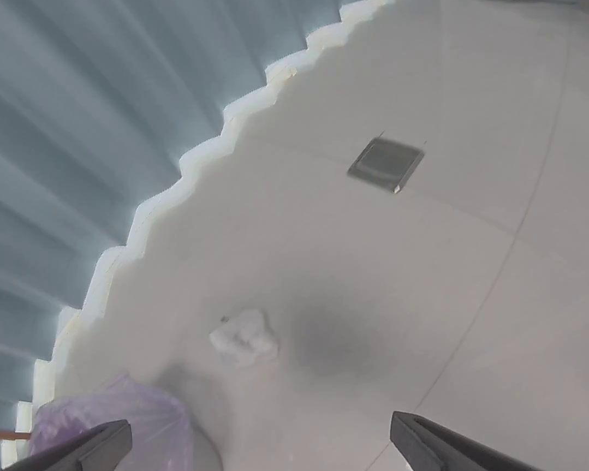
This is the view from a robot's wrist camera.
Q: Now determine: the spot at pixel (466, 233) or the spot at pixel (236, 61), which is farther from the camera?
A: As for the spot at pixel (466, 233) and the spot at pixel (236, 61), the farther away is the spot at pixel (236, 61).
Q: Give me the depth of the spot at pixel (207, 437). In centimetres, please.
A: The spot at pixel (207, 437) sits 38.6 centimeters from the camera.
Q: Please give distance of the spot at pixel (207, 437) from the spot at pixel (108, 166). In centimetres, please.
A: Between the spot at pixel (207, 437) and the spot at pixel (108, 166), the distance is 66.3 centimeters.
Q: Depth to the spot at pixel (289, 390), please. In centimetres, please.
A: Along the camera's viewing axis, the spot at pixel (289, 390) is 39.3 centimeters out.
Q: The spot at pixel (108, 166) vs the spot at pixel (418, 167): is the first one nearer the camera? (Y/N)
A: N.
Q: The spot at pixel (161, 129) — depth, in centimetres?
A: The distance from the camera to the spot at pixel (161, 129) comes out to 66.8 centimeters.
